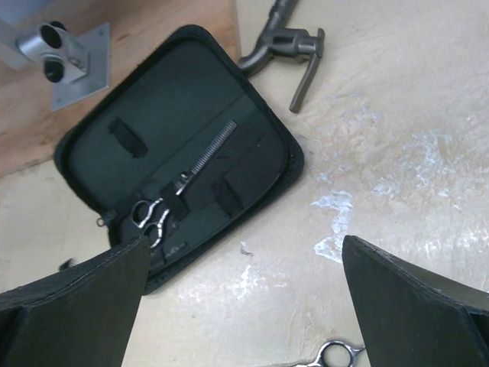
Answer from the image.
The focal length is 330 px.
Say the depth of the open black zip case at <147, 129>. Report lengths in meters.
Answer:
It's roughly 0.332 meters from the lens.
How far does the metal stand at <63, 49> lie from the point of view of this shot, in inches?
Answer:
About 15.3 inches.
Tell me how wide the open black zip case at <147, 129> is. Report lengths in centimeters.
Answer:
Looks like 20.7 centimeters.
